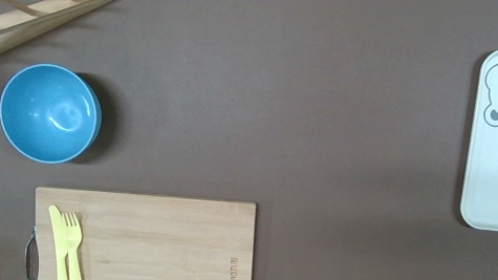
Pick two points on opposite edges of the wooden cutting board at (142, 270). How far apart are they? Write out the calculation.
True size ≈ 32.5 cm
Endpoints: (39, 263), (251, 278)
Apparent size = √((251 - 39)² + (278 - 263)²) = 213 px
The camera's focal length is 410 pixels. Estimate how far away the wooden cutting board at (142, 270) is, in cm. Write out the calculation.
Distance = focal length · true size / apparent size = 410 · 32.5 / 213 = 62.6 cm
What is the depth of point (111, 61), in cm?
59.3
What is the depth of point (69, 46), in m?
0.59
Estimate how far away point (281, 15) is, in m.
0.58
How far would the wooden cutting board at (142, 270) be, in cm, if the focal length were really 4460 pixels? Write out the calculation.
Distance = focal length · true size / apparent size = 4460 · 32.5 / 213 = 680.5 cm
